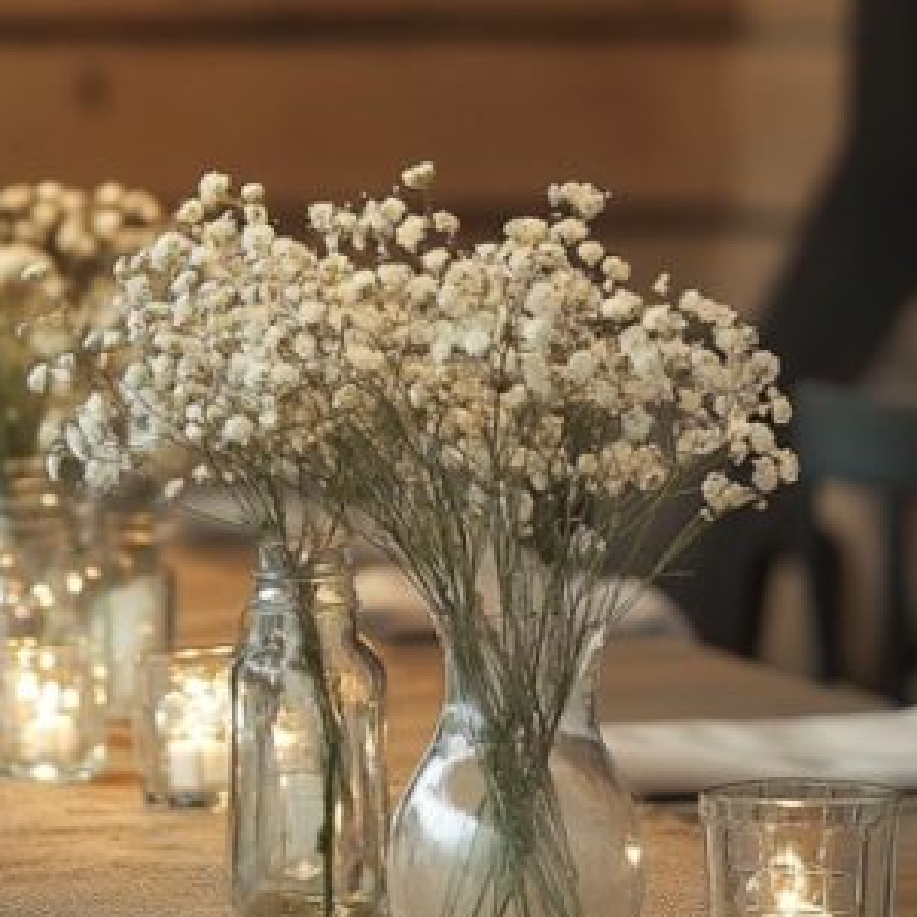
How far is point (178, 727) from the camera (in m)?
2.55
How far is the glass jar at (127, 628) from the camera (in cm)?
295.7
